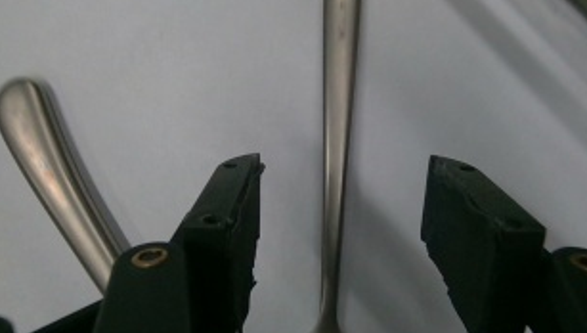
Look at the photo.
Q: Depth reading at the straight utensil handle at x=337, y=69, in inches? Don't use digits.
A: five inches
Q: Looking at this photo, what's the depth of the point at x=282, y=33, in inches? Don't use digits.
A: six inches
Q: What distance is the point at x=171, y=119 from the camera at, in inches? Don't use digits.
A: six inches
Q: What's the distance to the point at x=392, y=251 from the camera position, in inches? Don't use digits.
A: five inches
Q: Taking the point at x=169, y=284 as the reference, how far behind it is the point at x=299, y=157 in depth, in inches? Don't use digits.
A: three inches
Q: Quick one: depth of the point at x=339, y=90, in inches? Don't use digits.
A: five inches
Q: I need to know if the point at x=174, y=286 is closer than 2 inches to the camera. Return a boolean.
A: false
